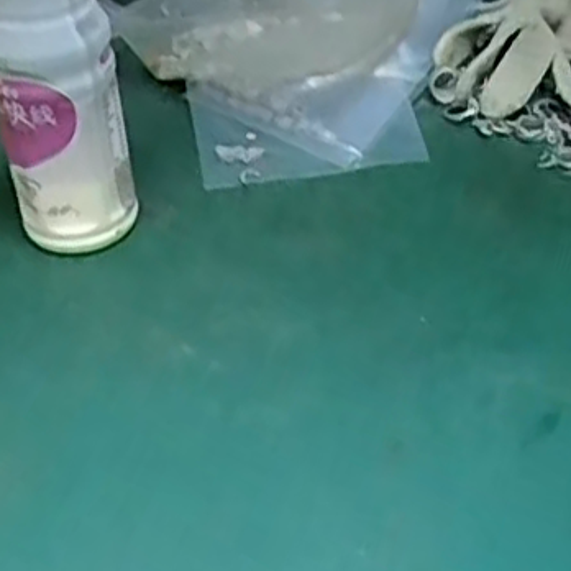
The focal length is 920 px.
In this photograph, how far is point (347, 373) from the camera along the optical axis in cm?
46.8

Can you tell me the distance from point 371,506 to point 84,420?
14.3 cm

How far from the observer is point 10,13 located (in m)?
0.442

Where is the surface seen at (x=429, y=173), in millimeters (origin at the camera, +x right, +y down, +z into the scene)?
(94, -74, 601)

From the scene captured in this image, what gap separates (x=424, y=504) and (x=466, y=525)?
0.022m

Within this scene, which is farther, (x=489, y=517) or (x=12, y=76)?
(x=12, y=76)

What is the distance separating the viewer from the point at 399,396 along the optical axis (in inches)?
18.17

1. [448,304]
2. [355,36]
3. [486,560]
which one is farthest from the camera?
[355,36]

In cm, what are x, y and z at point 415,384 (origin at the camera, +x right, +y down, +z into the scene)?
(6.6, 5.0, 46.7)

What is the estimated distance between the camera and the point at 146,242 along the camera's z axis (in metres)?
0.555

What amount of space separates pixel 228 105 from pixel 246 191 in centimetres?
9.3

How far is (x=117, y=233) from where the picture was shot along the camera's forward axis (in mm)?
542

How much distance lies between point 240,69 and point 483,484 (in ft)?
1.157

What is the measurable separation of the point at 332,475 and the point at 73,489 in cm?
11.6

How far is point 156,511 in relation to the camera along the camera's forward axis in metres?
0.411

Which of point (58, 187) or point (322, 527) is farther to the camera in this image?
point (58, 187)

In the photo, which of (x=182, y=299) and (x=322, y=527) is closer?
(x=322, y=527)

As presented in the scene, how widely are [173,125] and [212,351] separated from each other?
216 millimetres

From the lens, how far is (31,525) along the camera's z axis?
1.336 ft

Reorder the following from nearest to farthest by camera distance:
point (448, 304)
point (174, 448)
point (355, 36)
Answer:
point (174, 448) → point (448, 304) → point (355, 36)

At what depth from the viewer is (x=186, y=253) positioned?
549mm

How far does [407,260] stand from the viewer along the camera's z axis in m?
0.539

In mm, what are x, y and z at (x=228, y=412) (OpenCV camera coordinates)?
(-27, 61, 453)
